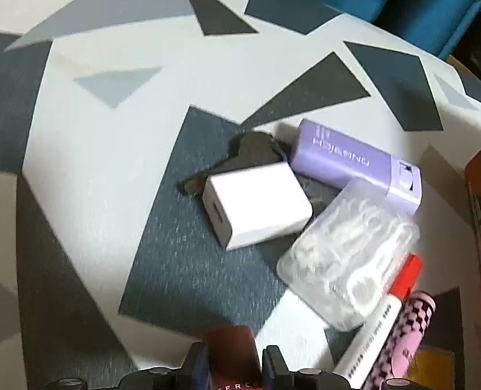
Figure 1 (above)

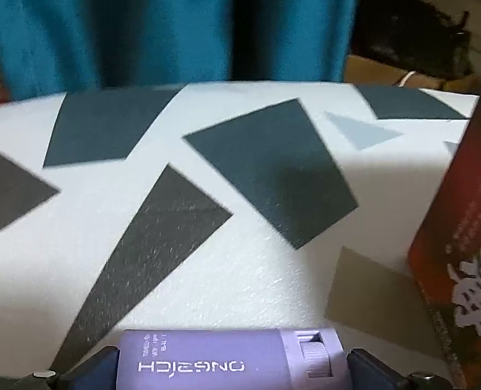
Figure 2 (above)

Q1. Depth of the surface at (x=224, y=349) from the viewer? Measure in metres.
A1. 0.140 m or so.

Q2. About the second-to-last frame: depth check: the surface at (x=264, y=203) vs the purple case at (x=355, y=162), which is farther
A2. That's the purple case at (x=355, y=162).

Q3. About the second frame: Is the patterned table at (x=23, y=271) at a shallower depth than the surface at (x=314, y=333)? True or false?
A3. false

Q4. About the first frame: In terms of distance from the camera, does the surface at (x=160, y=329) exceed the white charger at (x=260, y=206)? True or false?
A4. false

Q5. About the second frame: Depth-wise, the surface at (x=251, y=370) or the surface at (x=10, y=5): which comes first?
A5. The closer one is the surface at (x=251, y=370).

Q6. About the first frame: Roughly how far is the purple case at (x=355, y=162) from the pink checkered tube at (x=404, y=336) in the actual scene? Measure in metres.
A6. It comes to 0.111 m.

